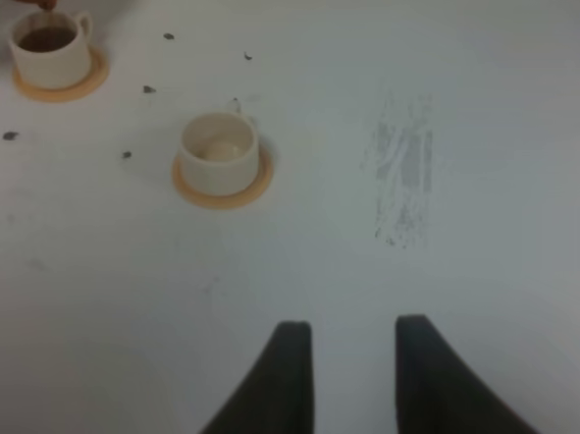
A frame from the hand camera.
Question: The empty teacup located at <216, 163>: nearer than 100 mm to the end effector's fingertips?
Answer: no

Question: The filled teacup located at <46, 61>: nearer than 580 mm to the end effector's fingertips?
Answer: yes

